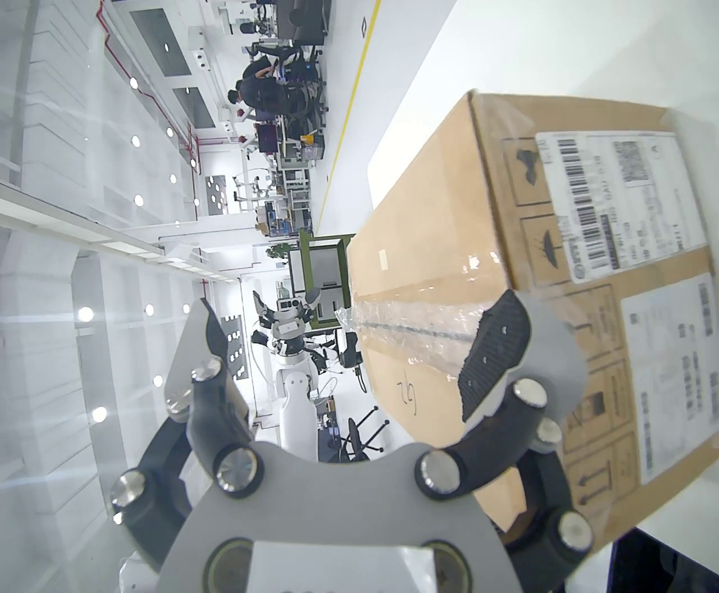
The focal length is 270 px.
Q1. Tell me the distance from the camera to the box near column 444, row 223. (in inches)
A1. The camera is 6 in from the box near column 444, row 223.

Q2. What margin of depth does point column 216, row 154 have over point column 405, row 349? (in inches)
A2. Point column 216, row 154 sits 235 in further back.

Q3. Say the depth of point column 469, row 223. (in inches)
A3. The camera is 5 in from point column 469, row 223.

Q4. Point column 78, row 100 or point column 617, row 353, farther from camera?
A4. Point column 78, row 100 lies farther out.

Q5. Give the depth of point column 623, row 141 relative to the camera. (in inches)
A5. 5 in, roughly.

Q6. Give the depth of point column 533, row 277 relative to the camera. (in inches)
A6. Roughly 5 in.

